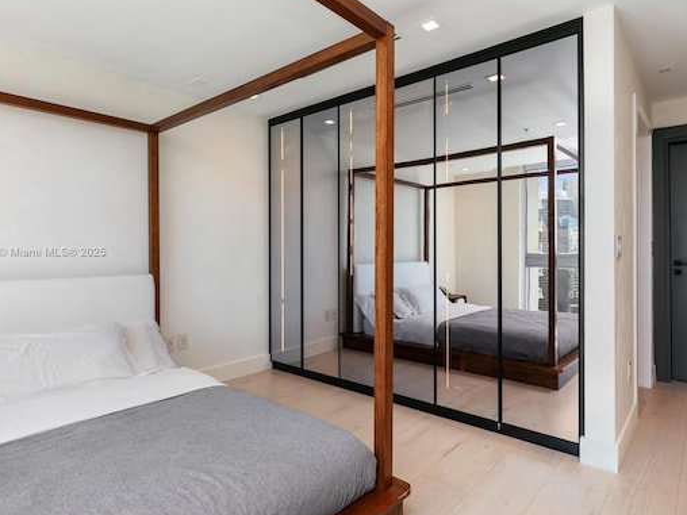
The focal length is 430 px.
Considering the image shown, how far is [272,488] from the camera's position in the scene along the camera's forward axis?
4.43 ft

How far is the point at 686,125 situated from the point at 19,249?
16.1ft

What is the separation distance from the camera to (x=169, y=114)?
135 inches

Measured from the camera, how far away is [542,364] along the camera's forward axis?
254cm

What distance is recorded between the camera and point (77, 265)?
2.89 meters

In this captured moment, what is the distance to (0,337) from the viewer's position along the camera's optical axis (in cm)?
226

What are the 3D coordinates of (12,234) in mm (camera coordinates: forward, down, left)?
(2648, -137, 1948)

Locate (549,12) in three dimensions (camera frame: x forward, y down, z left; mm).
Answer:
(2181, -1279, -1079)

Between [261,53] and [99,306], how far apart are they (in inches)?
75.7

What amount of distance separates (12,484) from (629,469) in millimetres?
2633

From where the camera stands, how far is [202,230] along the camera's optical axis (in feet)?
11.9

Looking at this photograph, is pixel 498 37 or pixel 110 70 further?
pixel 110 70

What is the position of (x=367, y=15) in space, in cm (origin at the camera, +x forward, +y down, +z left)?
(159, -90, -9)

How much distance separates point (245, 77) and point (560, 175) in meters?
2.26

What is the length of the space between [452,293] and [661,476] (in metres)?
1.45

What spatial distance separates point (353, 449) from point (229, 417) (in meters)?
0.54

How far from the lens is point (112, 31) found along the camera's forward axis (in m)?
2.51

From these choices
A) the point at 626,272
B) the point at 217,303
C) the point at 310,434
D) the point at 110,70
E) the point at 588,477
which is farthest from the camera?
the point at 217,303

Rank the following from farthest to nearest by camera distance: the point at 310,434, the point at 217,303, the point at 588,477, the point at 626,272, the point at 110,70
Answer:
the point at 217,303, the point at 110,70, the point at 626,272, the point at 588,477, the point at 310,434

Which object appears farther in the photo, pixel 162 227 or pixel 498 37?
pixel 162 227

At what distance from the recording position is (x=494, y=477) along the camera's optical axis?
2140mm

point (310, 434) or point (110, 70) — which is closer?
point (310, 434)

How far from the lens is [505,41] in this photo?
2.49 metres
